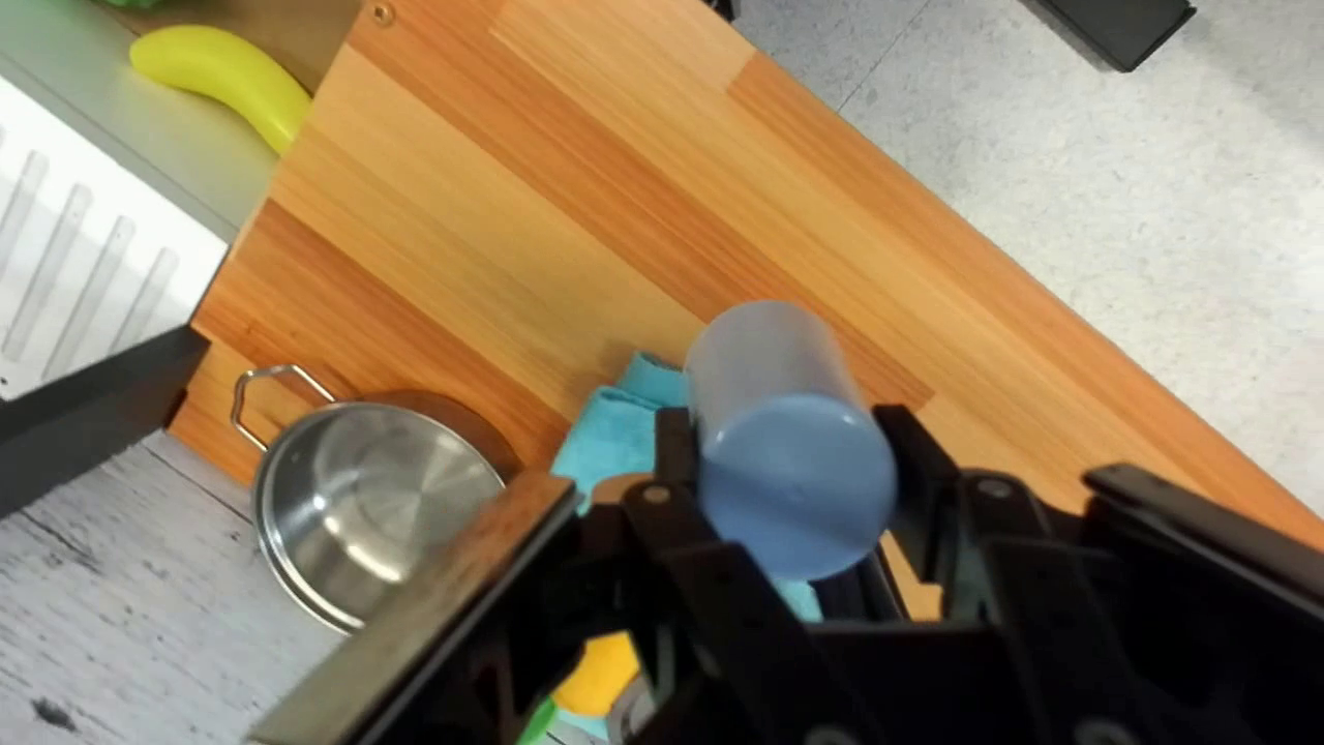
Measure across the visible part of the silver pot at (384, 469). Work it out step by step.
Physical size ≈ 7.7 cm
Opposite edges: (260, 540), (415, 391)
Apparent size = sqrt((415 - 260)^2 + (540 - 391)^2) = 215 px
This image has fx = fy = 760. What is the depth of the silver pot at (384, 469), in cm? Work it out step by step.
Depth = focal length * physical size / apparent size = 760 * 7.7 / 215 = 27.2 cm
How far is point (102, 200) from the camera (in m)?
0.270
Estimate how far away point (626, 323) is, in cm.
26.2
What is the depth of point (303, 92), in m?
0.336
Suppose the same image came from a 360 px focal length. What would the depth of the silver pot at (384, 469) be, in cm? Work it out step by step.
Depth = focal length * physical size / apparent size = 360 * 7.7 / 215 = 12.9 cm
